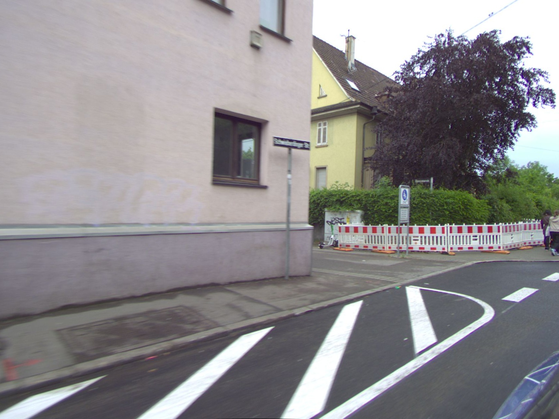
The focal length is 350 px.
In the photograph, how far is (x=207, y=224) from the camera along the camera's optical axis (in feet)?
20.7

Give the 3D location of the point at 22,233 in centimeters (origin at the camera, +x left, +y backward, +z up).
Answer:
(333, -430, -29)

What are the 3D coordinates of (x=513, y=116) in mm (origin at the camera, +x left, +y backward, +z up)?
(-12272, -19014, 4736)

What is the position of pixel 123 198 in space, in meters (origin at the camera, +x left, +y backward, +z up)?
(2.42, -5.23, 0.16)

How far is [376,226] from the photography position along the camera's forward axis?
14177 millimetres

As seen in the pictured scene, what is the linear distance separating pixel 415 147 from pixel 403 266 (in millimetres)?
9129

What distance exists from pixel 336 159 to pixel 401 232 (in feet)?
34.0

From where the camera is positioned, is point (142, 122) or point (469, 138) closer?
point (142, 122)

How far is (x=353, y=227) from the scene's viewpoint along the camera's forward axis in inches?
582

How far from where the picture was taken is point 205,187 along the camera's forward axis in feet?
20.6

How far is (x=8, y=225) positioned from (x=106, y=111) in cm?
199

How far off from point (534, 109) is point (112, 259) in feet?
76.9

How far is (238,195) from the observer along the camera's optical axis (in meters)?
6.82

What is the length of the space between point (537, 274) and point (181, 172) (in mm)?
8819

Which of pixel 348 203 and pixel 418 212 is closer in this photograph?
pixel 418 212

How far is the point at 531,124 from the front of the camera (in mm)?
20161

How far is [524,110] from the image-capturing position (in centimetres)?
1774

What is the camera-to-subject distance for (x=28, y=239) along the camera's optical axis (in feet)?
13.9

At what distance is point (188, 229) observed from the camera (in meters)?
5.86

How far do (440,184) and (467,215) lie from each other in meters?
3.32

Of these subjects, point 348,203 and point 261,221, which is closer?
point 261,221

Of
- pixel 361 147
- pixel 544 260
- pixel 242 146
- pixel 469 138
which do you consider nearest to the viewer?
pixel 242 146

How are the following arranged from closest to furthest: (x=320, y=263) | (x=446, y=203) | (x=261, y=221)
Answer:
1. (x=261, y=221)
2. (x=320, y=263)
3. (x=446, y=203)
